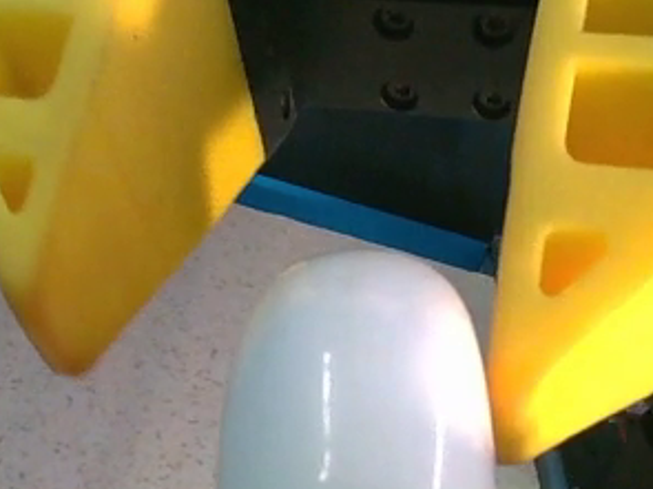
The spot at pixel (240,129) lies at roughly 128 millimeters from the camera.
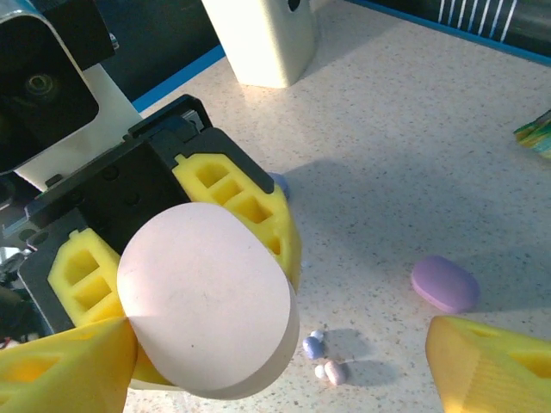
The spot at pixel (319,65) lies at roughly 571 millimeters from the camera.
